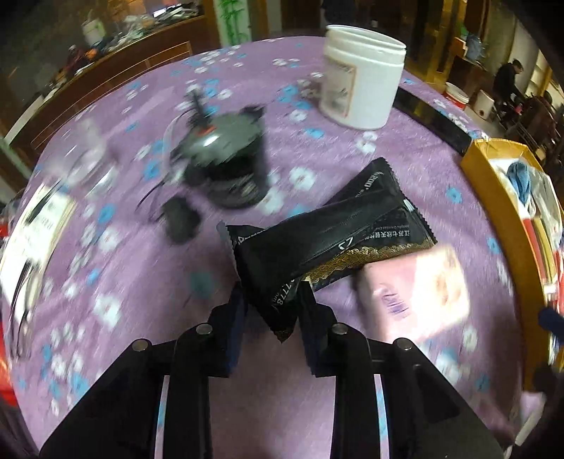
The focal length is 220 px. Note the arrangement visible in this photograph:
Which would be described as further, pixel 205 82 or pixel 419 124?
pixel 205 82

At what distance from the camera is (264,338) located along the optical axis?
12.1 centimetres

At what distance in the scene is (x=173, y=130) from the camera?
0.722 feet

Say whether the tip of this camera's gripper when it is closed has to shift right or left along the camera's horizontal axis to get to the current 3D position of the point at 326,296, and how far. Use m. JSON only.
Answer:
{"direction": "right", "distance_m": 0.035}

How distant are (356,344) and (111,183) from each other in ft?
0.858

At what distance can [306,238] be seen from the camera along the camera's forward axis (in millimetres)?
102

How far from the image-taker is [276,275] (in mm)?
102

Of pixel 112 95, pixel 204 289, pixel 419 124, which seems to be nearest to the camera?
pixel 204 289

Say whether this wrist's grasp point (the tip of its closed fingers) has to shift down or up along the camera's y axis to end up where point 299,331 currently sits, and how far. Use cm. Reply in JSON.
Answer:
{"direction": "down", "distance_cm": 2.5}

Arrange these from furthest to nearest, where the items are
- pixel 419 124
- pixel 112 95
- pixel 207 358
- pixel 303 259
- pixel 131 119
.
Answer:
pixel 112 95, pixel 131 119, pixel 419 124, pixel 303 259, pixel 207 358

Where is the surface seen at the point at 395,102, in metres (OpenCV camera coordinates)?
(0.177, -0.183, 0.232)

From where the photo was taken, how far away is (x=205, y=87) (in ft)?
0.885

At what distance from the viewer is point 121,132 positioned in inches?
9.41

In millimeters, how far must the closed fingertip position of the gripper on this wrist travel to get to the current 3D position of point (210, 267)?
45

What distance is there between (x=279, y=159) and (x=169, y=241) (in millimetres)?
114

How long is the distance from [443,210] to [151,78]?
523 millimetres

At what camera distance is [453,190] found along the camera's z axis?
16.5 centimetres

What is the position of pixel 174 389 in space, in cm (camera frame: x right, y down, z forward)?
(-2.8, 4.5, 4.6)

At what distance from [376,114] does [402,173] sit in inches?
2.82

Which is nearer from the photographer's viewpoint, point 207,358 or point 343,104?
point 207,358

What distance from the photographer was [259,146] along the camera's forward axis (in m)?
0.134

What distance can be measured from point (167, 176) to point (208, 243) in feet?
0.285

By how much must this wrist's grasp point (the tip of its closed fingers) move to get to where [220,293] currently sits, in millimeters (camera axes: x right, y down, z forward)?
(-33, 5, 5)

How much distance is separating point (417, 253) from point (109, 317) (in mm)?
227

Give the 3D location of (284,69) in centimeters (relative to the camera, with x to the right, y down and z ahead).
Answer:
(2.3, -27.8, 29.7)

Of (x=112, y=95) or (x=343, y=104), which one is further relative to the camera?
(x=112, y=95)

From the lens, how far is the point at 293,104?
9.16 inches
